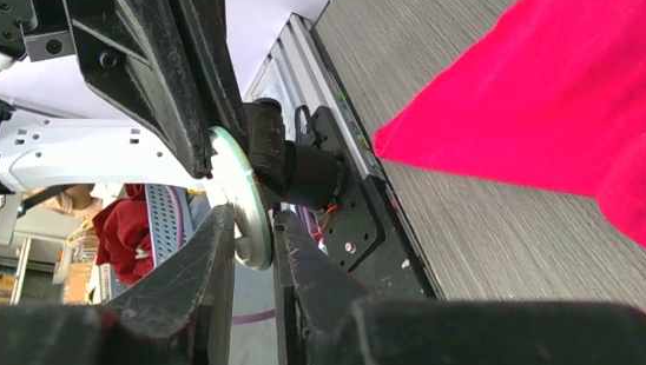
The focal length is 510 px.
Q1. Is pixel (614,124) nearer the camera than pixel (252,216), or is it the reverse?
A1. pixel (252,216)

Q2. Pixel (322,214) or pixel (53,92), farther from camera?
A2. pixel (53,92)

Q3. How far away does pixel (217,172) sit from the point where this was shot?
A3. 14.1 cm

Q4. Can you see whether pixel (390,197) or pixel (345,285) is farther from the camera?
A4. pixel (390,197)

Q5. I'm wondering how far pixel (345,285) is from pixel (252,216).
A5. 5.0 cm

